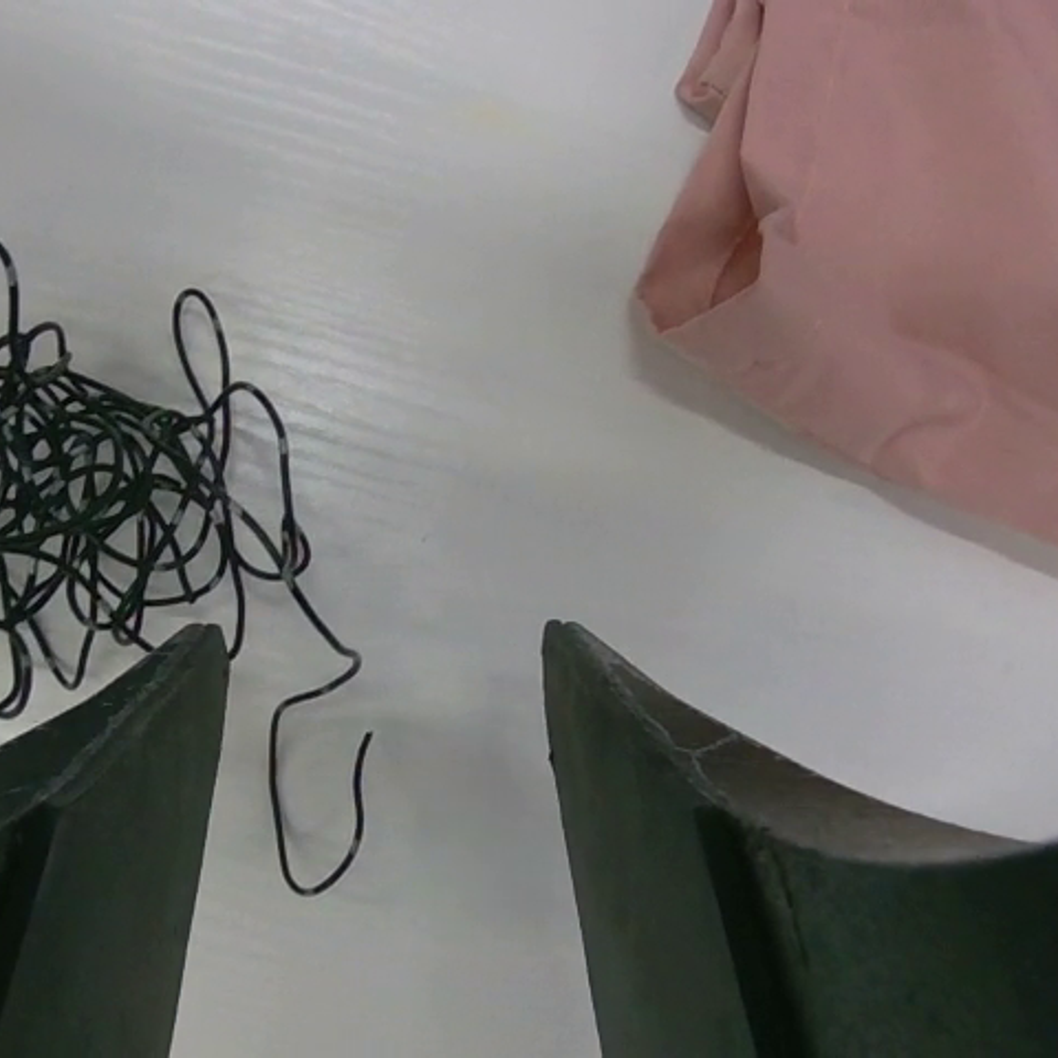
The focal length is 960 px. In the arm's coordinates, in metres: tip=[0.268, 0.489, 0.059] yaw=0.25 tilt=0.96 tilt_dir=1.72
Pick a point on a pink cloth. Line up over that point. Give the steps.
Pink cloth: at (988, 263)
Spot straight below the gripper: (348, 628)
Gap right in the picture ≈ 0.128 m
Gap up in the picture ≈ 0.075 m
Picture right, in the arm's axes = (cos(yaw), sin(yaw)) = (cos(0.25), sin(0.25)) = (0.969, 0.247)
Picture up, in the arm's axes = (-sin(yaw), cos(yaw)) = (-0.247, 0.969)
Move = gap right × picture right + gap up × picture up = 0.128 × (0.969, 0.247) + 0.075 × (-0.247, 0.969) = (0.106, 0.104) m
New position = tip + move = (0.268, 0.489) + (0.106, 0.104) = (0.374, 0.593) m
Length of the move = √(0.106² + 0.104²) = 0.148 m
Lined up to begin with (within 0.02 m)? 0.148 ≥ 0.02, so no
